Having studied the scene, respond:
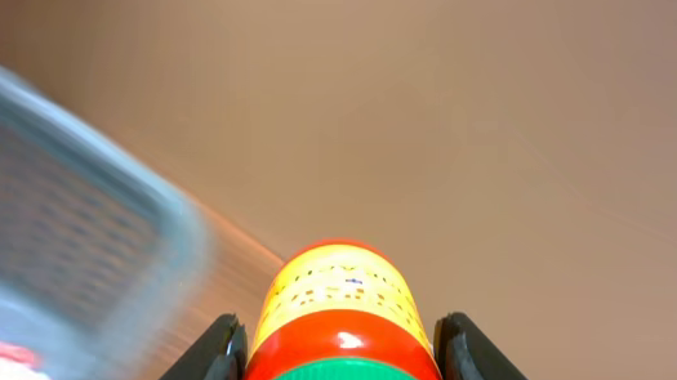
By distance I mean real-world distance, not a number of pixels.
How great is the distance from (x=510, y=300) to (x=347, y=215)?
12.42 inches

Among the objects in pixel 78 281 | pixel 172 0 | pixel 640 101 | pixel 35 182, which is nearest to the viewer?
pixel 35 182

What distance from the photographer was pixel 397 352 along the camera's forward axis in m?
0.07

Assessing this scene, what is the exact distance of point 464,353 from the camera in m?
0.07

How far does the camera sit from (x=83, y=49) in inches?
25.91

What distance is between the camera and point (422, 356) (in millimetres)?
78

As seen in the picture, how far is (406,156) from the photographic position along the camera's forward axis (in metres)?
0.62

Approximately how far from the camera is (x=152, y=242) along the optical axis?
1.282 feet

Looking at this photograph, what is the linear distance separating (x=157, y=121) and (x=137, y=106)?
0.133 feet

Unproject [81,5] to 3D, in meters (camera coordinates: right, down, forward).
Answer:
(-0.381, -0.273, 0.620)

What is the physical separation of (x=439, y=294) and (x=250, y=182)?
38.6 centimetres

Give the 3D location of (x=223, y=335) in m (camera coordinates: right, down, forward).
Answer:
(-0.022, 0.028, 0.081)

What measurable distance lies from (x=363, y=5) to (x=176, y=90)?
12.80 inches

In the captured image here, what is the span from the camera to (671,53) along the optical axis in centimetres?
45.9

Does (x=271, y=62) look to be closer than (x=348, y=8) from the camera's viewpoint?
No

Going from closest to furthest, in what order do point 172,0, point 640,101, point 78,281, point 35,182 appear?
point 35,182, point 78,281, point 640,101, point 172,0

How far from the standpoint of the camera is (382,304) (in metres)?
0.09

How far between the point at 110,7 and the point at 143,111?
0.528 ft

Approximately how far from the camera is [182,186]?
761 millimetres

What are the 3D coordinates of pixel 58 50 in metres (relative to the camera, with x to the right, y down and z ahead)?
(-0.449, -0.223, 0.671)

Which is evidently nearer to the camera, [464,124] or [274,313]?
[274,313]

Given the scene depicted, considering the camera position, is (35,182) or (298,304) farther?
(35,182)

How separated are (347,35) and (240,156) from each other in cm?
27.1
